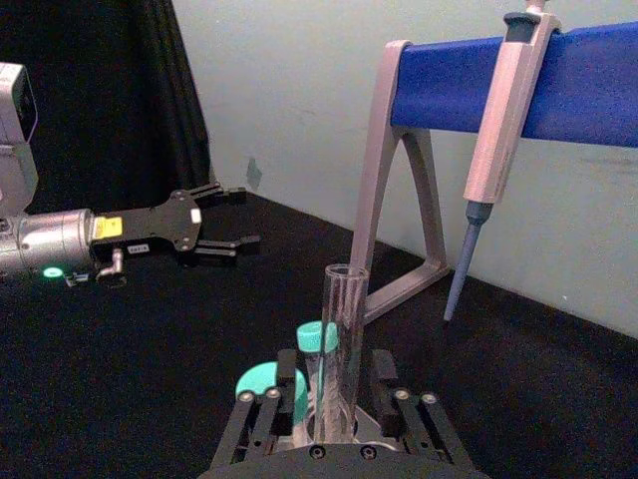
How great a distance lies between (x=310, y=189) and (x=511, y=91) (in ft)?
1.59

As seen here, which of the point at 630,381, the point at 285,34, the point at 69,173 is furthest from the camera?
the point at 69,173

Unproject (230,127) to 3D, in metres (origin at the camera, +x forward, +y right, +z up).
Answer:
(0.852, -0.186, 0.245)

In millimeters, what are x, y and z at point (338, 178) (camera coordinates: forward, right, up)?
(640, 36, 100)

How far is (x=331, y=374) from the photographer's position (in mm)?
142

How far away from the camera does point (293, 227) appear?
2.234 ft

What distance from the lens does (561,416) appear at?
0.977 feet

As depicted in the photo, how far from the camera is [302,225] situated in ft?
2.24

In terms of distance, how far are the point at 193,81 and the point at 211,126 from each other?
0.11 m

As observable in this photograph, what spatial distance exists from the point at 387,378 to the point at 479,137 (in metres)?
0.19

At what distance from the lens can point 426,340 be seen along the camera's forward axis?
39.0 centimetres

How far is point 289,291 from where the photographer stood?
0.49 meters

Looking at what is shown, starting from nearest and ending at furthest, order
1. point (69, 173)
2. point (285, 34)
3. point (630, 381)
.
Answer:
point (630, 381)
point (285, 34)
point (69, 173)

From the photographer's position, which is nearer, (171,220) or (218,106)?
(171,220)

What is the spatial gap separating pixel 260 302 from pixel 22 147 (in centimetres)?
28.3

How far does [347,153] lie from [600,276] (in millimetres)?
363

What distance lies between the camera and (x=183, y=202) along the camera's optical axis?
1.285 feet

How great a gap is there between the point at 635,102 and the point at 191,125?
2.859 ft

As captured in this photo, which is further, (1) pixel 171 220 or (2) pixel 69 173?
(2) pixel 69 173

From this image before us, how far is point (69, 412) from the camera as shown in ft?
1.12

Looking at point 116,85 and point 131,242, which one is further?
point 116,85

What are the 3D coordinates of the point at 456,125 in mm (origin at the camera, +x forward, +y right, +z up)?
(306, 109, 90)

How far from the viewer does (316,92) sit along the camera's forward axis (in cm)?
60.5
